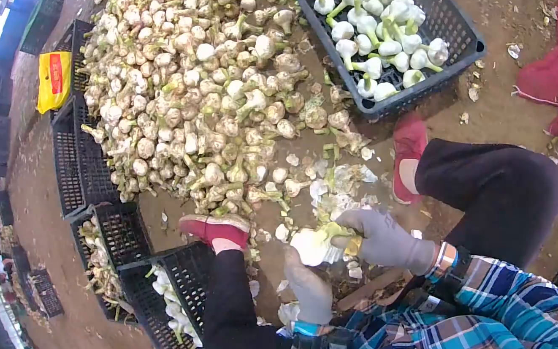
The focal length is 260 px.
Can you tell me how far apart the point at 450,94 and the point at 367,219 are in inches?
19.83

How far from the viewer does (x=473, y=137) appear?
0.56 meters

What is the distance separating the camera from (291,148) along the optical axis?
730 millimetres

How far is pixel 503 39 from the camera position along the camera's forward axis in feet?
1.58

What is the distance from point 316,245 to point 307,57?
54.6 centimetres

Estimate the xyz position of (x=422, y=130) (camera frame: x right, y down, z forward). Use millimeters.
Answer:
(366, -110, 587)

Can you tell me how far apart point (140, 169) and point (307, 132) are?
55.9 centimetres

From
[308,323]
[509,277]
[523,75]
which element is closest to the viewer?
[509,277]

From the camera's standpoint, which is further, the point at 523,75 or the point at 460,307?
the point at 523,75

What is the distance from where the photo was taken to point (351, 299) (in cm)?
66.8

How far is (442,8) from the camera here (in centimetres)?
39.4

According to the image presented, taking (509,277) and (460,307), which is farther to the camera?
(460,307)

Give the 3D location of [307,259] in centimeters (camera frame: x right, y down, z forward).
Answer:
(3.8, 12.4, 36.5)

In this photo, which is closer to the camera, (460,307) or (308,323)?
(460,307)

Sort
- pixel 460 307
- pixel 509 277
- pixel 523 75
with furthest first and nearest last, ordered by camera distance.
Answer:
pixel 523 75 → pixel 460 307 → pixel 509 277

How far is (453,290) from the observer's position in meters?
0.27

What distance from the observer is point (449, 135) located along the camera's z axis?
0.58m

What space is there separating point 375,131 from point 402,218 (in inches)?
9.83

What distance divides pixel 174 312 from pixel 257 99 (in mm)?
801

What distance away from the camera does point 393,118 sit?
63.2cm

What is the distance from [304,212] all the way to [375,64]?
45.0 centimetres

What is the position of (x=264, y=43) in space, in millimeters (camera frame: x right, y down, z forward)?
(-50, -345, 629)

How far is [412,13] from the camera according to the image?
485 mm
